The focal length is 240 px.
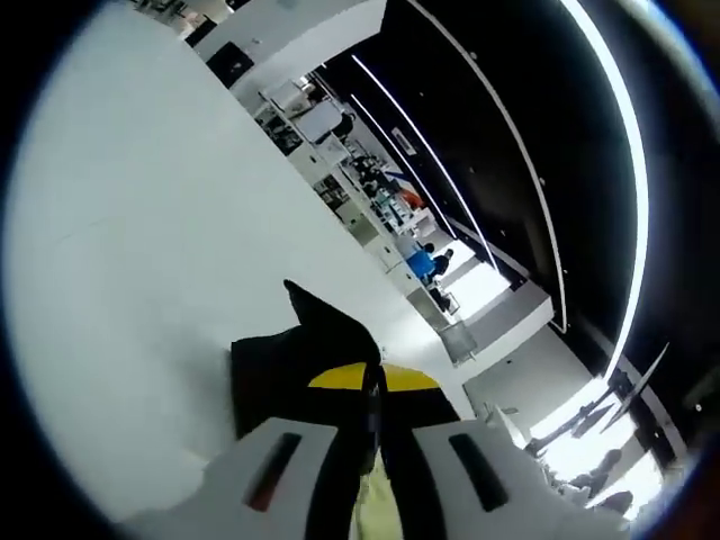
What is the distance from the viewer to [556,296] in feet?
11.731

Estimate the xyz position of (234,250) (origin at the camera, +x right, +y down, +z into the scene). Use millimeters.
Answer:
(-178, -18, 272)

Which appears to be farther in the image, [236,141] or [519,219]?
[519,219]

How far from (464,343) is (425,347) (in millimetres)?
2275

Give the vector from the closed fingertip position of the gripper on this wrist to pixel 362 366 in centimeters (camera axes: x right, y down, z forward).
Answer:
(-0.2, -0.1, -1.8)

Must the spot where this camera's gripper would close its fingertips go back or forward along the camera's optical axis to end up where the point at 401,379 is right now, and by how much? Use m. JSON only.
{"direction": "back", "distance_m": 0.030}

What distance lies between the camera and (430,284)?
278.1cm

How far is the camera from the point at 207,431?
10.6 cm

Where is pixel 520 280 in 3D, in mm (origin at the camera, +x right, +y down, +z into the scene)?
(3564, 397, 4877)

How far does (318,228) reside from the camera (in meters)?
0.642

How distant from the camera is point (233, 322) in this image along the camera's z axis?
20.4 cm

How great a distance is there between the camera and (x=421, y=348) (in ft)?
2.580

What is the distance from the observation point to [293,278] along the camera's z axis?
0.368 metres

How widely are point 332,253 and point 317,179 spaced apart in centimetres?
165.5

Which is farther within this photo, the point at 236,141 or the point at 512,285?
the point at 512,285

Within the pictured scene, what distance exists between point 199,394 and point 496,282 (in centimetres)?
625.5

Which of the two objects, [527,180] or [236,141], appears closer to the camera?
[236,141]

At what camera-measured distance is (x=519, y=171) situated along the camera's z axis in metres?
2.652

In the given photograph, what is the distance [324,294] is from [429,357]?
547 millimetres

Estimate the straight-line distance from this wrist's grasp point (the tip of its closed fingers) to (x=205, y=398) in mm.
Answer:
134

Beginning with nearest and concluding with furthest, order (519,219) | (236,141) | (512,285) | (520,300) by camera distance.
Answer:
(236,141)
(519,219)
(520,300)
(512,285)

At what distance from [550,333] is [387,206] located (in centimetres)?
505.0

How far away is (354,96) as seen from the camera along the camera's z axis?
17.097ft

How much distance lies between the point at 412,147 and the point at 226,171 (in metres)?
6.254

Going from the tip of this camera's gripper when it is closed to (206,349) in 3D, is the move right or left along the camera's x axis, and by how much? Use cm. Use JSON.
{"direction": "left", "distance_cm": 13.8}

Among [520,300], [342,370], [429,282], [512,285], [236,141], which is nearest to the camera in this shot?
[342,370]

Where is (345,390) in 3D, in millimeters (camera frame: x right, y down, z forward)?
(-10, 50, 84)
